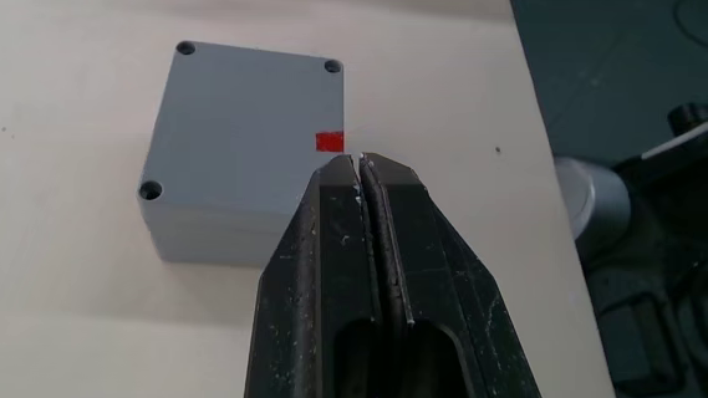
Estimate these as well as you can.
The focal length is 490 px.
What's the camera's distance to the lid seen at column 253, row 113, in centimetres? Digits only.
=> 18.5
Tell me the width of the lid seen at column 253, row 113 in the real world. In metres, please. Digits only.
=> 0.068
